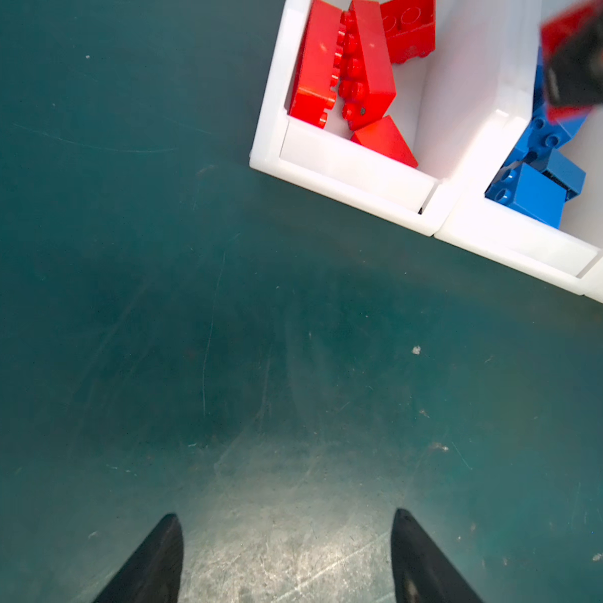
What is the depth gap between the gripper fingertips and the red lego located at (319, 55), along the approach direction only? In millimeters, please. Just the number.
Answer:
176
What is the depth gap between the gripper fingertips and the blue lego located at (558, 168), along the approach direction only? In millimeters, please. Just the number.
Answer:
181
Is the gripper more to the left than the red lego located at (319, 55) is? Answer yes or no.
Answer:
yes
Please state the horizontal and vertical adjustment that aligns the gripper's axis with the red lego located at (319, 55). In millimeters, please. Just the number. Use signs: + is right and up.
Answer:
19, 125
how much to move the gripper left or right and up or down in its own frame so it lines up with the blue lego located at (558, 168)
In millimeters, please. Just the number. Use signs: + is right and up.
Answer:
182, 67
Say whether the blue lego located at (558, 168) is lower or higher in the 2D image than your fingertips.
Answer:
higher
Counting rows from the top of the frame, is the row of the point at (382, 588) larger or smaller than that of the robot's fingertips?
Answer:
larger
